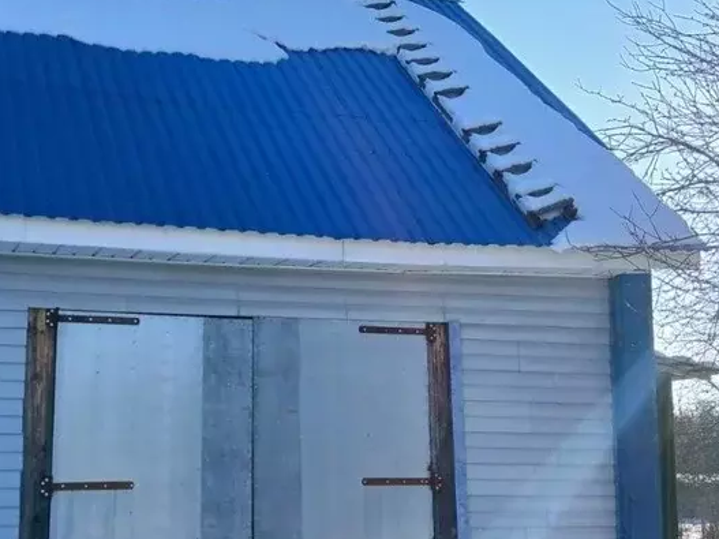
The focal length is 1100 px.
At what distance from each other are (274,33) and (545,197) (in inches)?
133

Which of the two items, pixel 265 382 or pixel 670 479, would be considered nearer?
pixel 265 382

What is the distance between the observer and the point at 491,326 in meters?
7.95

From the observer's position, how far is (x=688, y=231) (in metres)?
6.93

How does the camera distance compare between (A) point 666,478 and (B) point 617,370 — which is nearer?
(B) point 617,370

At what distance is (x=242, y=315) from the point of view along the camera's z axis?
7272mm

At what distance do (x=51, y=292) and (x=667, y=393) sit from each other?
260 inches

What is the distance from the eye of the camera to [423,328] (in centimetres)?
780

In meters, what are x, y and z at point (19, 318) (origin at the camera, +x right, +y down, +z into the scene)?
(-2.10, 0.30, 6.65)

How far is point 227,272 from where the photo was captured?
7.25 m

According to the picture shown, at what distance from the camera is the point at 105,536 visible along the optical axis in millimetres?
6662

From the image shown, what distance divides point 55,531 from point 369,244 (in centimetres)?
267

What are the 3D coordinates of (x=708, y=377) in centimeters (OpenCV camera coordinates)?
(297, 93, 980)

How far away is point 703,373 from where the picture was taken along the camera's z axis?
9630mm

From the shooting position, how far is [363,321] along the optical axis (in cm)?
763

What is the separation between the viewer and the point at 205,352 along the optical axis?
23.4ft

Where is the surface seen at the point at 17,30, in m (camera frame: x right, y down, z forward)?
(-2.71, -1.90, 8.59)

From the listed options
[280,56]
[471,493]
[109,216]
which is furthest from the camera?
[280,56]

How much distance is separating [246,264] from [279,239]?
342mm

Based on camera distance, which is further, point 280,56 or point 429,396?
point 280,56

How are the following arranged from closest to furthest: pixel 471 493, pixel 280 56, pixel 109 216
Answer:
pixel 109 216 → pixel 471 493 → pixel 280 56

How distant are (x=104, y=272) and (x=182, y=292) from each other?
0.53m

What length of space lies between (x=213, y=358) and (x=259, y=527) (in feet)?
3.74
